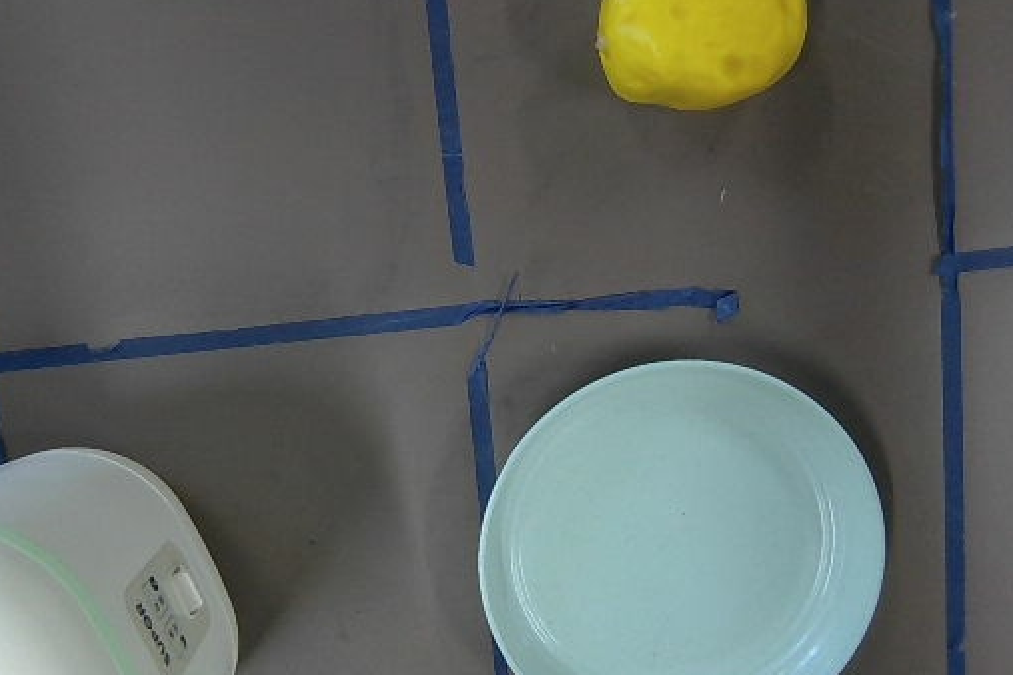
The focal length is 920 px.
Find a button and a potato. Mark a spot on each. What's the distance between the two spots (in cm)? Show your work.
Button: at (188, 590), depth: about 40.3 cm
Potato: at (700, 26), depth: about 38.5 cm
Difference across the image: about 32.4 cm
Depth difference = 40.3 - 38.5 = 1.8 cm
Straight-line distance = sqrt(difference across the image^2 + depth difference^2) = sqrt(32.4^2 + 1.8^2) = 32.4 cm
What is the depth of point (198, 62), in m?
0.44
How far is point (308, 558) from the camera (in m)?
0.48
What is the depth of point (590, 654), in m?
0.47
